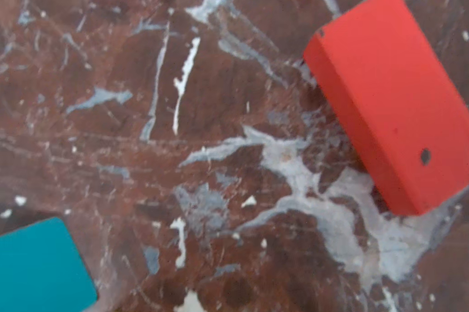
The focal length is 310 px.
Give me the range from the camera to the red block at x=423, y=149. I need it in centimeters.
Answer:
9.1 centimeters
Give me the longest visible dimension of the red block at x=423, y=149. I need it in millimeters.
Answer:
60 millimeters
